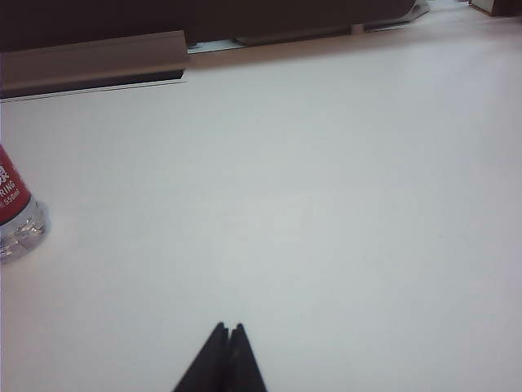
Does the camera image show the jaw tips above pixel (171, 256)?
no
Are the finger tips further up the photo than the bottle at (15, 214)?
no
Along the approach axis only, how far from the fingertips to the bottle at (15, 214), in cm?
19
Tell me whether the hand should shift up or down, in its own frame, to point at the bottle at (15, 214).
down
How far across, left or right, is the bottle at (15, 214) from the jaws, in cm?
20 to the left
